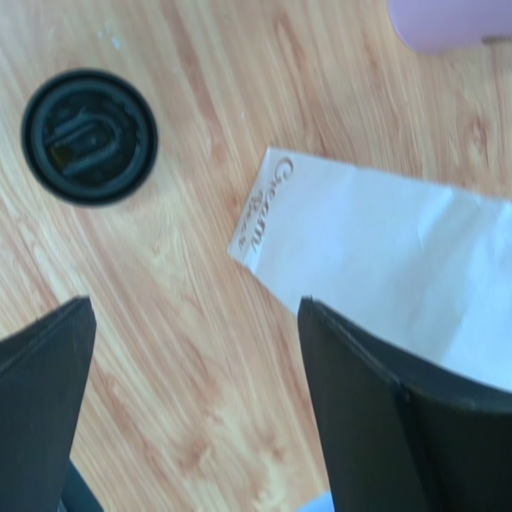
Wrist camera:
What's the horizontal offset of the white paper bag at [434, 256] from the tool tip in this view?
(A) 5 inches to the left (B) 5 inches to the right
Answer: (B) 5 inches to the right
